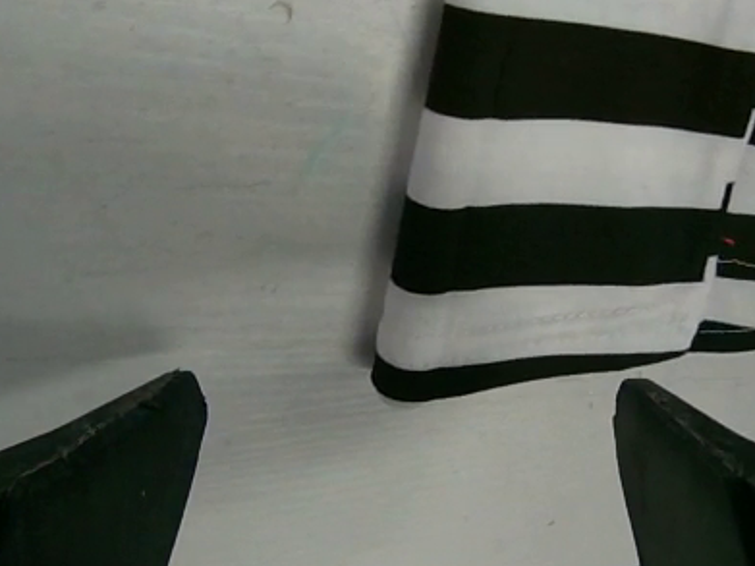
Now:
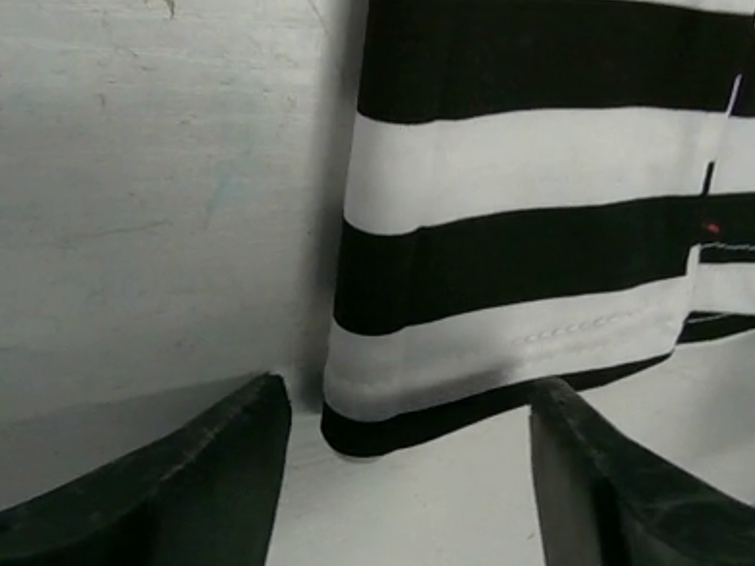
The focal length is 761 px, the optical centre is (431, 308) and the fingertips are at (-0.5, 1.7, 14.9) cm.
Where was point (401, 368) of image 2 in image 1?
[443, 326]
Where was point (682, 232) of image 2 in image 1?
[701, 242]
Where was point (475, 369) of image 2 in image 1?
[506, 338]
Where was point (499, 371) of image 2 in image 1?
[527, 343]
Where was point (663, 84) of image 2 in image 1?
[686, 109]
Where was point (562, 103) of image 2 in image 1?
[596, 116]
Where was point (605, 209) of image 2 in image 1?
[629, 212]
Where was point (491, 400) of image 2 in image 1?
[518, 368]
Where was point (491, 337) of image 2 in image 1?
[522, 311]
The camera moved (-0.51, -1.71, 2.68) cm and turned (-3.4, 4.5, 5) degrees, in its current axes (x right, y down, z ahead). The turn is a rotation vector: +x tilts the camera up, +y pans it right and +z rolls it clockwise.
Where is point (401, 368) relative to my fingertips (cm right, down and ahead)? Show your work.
Match in image 1: (443, 326)
Lens distortion: small
Corrected for the turn = (443, 326) rotated by (3.4, -4.5, -5) degrees = (383, 282)
Disparity in y = 282 − 368 = -86 px
Pixels from centre = 282 − 308 = -26 px
Depth = (focal length × move down − pixels from centre × move ahead) / disparity = (761 × (-1.71) − (-26) × 2.68) / (-86) = (-1301.31 − (-69.68)) / (-86) = -1231.63 / (-86) = 14.3 cm
Right of the camera = (x − centre x) × depth / focal length = (401 − 431) × 14.3 / 761 = -0.6 cm
Down from the camera = (y − centre y) × depth / focal length = (368 − 308) × 14.3 / 761 = 1.1 cm
Offset = (right, down, depth) − fingertips = (-0.6, 1.1, 14.3) − (-0.5, 1.7, 14.9) = (-0.1, -0.6, -0.6) cm
Between the fingers? yes
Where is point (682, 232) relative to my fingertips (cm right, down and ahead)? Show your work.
Match in image 1: (701, 242)
Lens distortion: small
Corrected for the turn = (701, 242) rotated by (3.4, -4.5, -5) degrees = (629, 178)
Disparity in y = 178 − 232 = -54 px
Pixels from centre = 178 − 308 = -130 px
Depth = (focal length × move down − pixels from centre × move ahead) / disparity = (761 × (-1.71) − (-130) × 2.68) / (-54) = (-1301.31 − (-348.4)) / (-54) = -952.91 / (-54) = 17.6 cm
Right of the camera = (x − centre x) × depth / focal length = (682 − 431) × 17.6 / 761 = 5.8 cm
Down from the camera = (y − centre y) × depth / focal length = (232 − 308) × 17.6 / 761 = -1.8 cm
Offset = (right, down, depth) − fingertips = (5.8, -1.8, 17.6) − (-0.5, 1.7, 14.9) = (6.3, -3.5, 2.7) cm
Between the fingers? no
